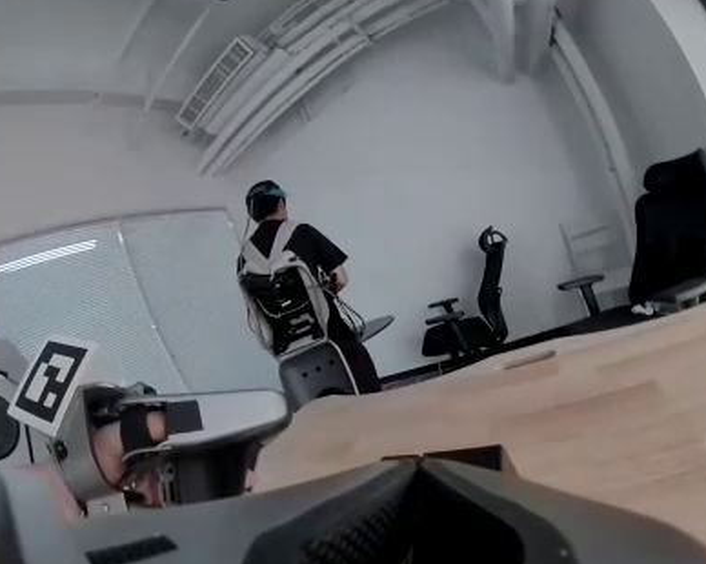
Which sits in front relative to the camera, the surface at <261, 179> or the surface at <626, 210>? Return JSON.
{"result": "surface at <626, 210>"}
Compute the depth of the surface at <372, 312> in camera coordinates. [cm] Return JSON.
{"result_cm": 235}
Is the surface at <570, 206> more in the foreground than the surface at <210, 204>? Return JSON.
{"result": true}
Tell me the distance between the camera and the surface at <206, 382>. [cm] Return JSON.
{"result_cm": 201}
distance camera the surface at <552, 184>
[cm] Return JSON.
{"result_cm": 158}
